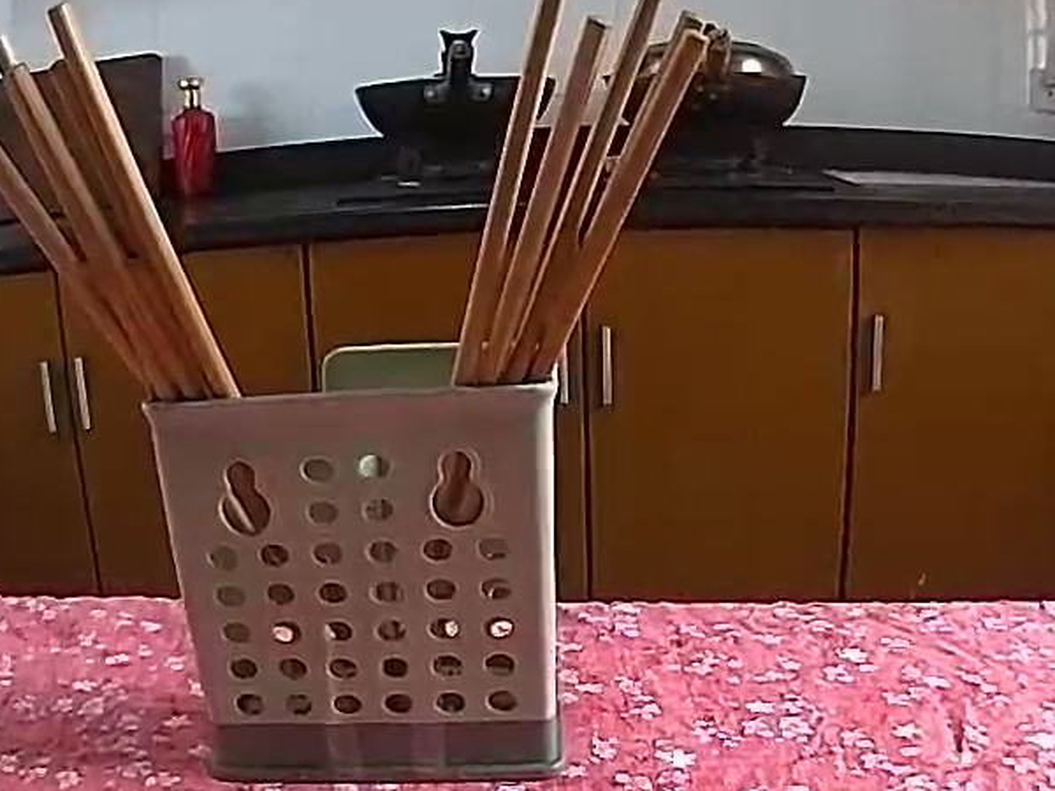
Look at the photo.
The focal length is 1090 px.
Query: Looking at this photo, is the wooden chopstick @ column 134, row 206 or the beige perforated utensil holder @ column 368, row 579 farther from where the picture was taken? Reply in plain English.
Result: It's the beige perforated utensil holder.
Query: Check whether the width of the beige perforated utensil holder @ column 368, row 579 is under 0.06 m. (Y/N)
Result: N
